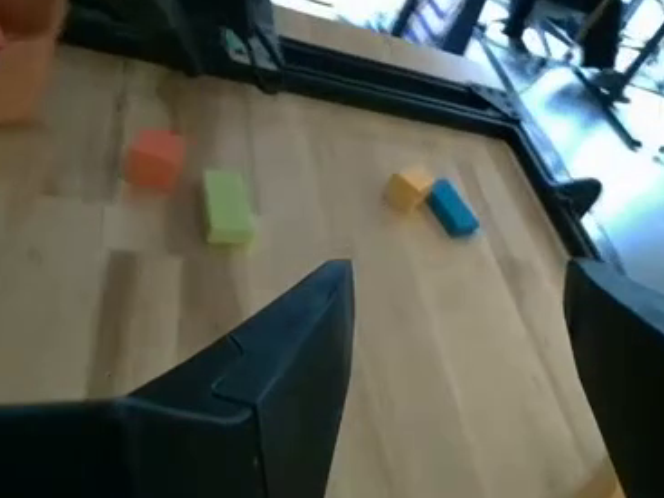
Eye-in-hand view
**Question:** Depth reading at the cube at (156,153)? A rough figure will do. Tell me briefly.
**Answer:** The camera is 406mm from the cube at (156,153).

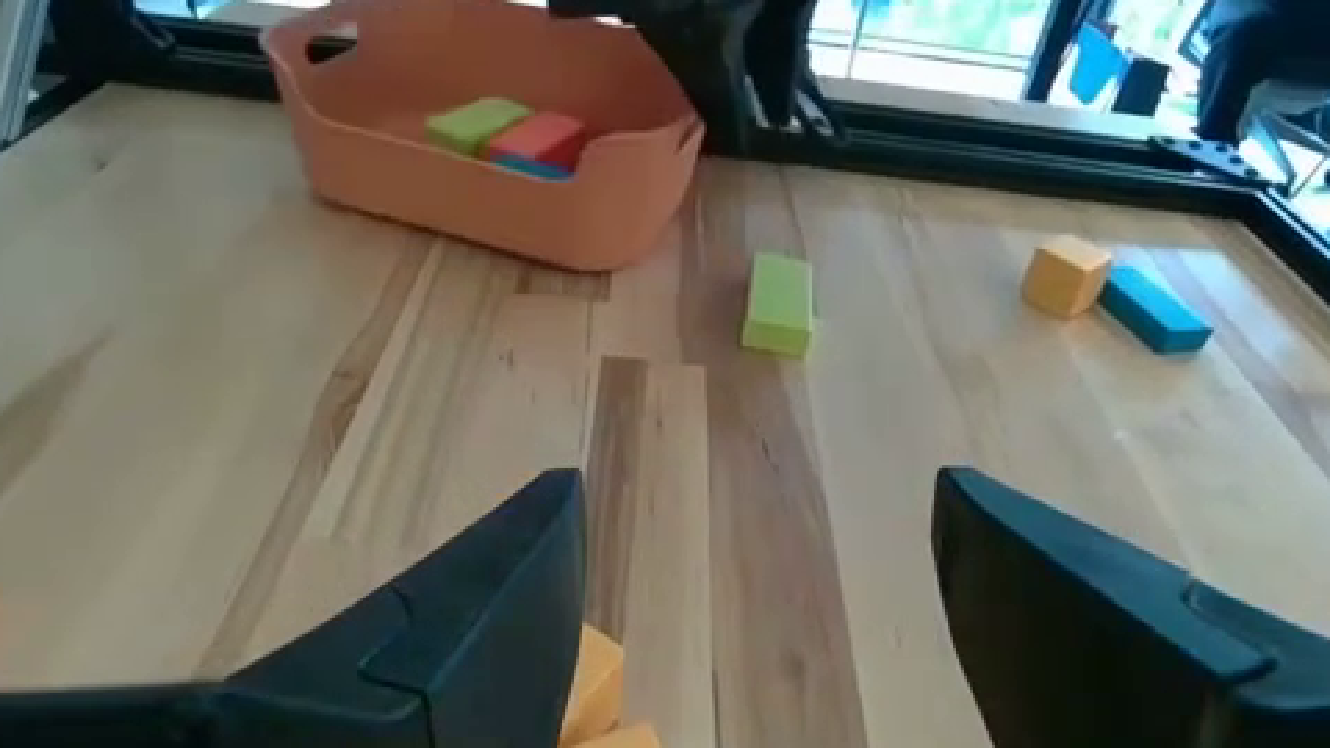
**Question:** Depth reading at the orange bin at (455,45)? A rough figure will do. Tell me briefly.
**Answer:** The camera is 503mm from the orange bin at (455,45).

